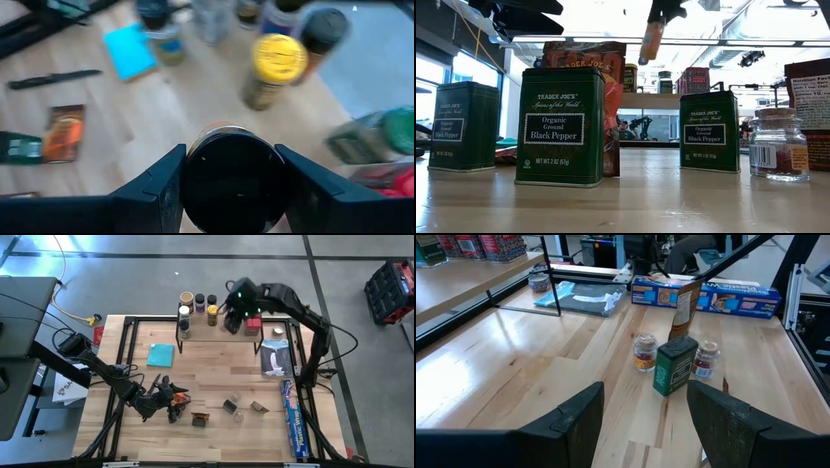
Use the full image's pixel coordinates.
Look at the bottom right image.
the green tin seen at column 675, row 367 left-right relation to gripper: right
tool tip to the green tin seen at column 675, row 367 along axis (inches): 6.7
